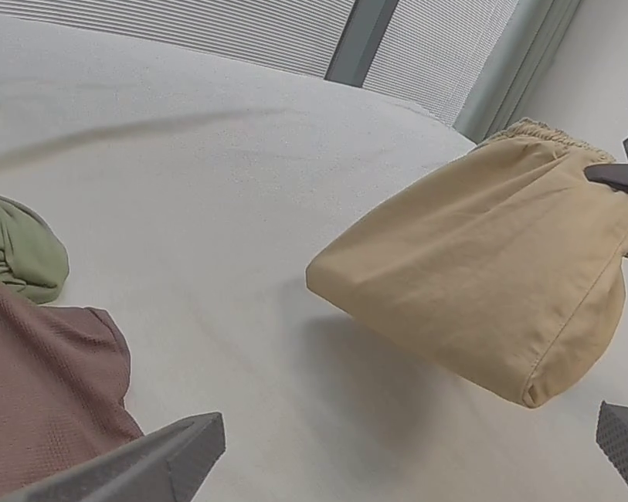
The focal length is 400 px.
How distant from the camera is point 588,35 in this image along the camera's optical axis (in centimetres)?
156.1

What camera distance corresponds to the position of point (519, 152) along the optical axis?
11.14 inches

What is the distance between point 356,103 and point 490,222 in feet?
3.54

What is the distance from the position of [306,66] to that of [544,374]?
1.55 meters

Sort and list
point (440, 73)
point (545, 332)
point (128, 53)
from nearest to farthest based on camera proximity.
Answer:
point (545, 332) < point (128, 53) < point (440, 73)

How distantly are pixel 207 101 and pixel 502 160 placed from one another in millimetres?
634

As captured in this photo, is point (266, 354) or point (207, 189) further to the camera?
point (207, 189)

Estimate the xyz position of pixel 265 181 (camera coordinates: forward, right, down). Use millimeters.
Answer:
(586, -72, -101)

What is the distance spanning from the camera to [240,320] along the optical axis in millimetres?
364

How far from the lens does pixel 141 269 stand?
37.1 cm

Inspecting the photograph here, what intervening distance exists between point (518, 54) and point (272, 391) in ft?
6.34

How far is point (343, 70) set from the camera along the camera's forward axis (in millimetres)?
1497

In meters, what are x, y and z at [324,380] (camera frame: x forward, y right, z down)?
(0.341, 0.007, 0.111)

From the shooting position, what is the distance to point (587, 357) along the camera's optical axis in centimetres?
18.5

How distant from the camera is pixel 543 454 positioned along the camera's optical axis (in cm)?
32.4

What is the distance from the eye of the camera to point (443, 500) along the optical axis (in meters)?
0.27

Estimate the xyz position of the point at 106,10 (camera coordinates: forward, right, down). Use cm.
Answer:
(101.4, -63.7, -67.3)

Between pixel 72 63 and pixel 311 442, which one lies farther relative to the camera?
pixel 72 63

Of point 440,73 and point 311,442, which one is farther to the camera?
point 440,73

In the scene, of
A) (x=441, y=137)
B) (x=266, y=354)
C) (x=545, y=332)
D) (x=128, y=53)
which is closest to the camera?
(x=545, y=332)

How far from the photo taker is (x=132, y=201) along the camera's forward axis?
441 millimetres

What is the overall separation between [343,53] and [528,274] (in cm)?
150.8

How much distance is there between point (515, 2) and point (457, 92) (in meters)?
0.56
